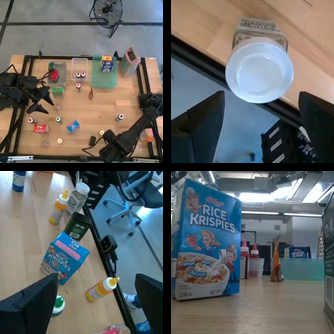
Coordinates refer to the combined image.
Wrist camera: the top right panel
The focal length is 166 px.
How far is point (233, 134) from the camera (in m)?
1.383
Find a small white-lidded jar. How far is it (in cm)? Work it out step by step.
Position in the image: (259, 76)
Edges: (229, 57), (293, 66)
Span in the image = sqrt((293 - 229)^2 + (66 - 57)^2) = 65 px
Actual span ≈ 4.1 cm
Depth = focal length * actual span / span in the image = 166 * 4.1 / 65 = 10.5 cm
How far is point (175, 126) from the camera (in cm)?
6.2
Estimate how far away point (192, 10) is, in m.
0.192
